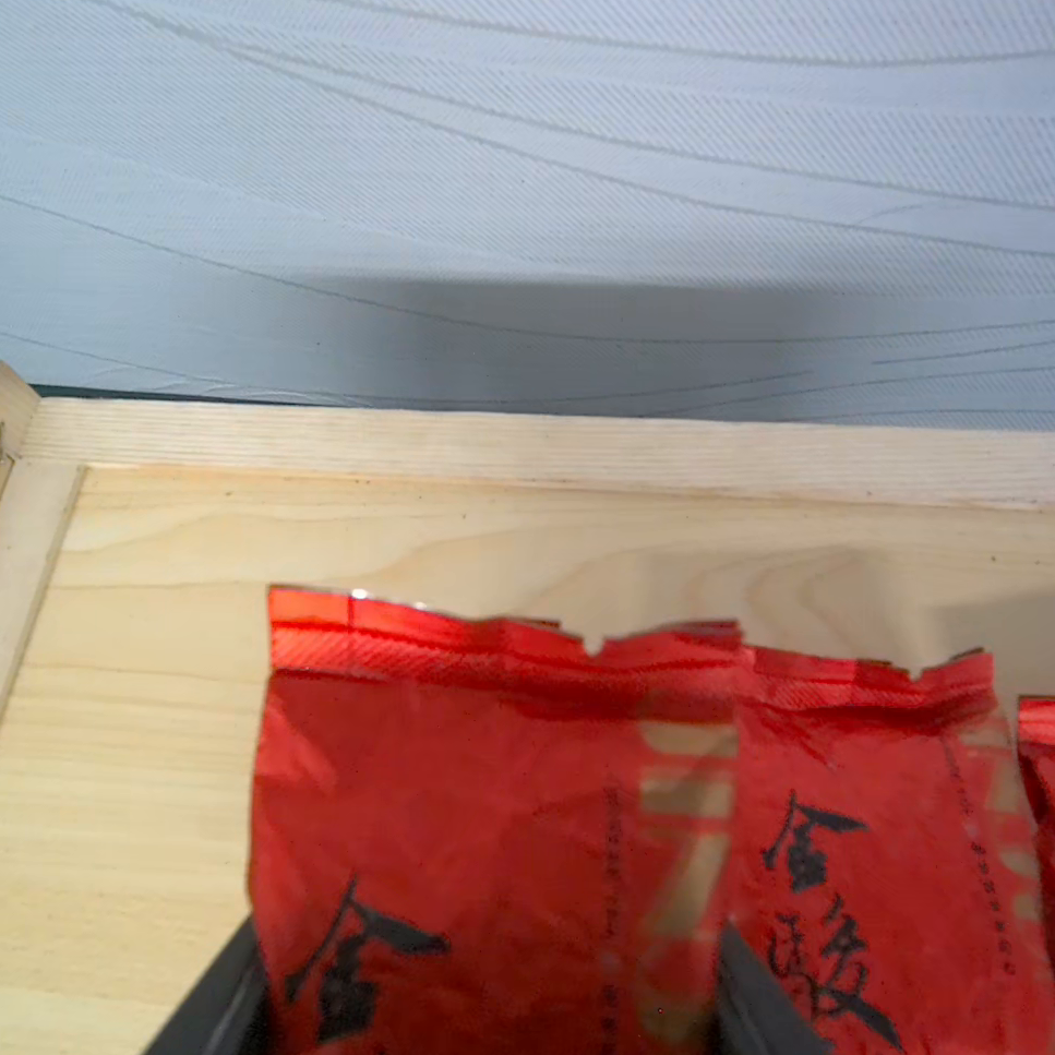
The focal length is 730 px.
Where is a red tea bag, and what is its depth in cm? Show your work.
Position in the image: (447, 732)
Edge pixels: (250, 896), (720, 922)
Apparent size = sqrt((720 - 250)**2 + (922 - 896)**2) = 471 px
True size ~ 4.6 cm
Depth = focal length * true size / apparent size = 730 * 4.6 / 471 = 7.1 cm
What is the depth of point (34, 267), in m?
0.40
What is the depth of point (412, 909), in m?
0.07
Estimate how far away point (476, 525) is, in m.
0.18
